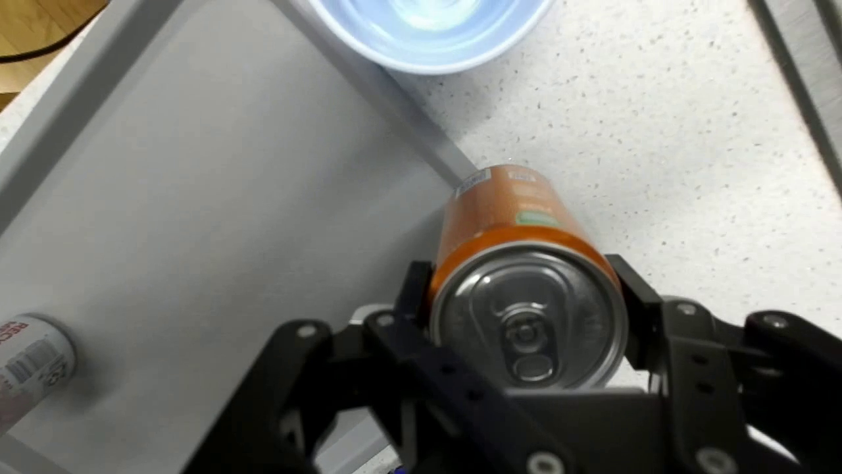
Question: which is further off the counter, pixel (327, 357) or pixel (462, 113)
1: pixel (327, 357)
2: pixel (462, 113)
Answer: 1

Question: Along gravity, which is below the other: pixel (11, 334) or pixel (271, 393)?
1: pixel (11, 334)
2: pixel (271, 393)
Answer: 1

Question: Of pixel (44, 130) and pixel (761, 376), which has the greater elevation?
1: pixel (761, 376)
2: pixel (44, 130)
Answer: 1

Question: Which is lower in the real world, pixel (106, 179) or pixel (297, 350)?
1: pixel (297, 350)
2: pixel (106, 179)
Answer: 2

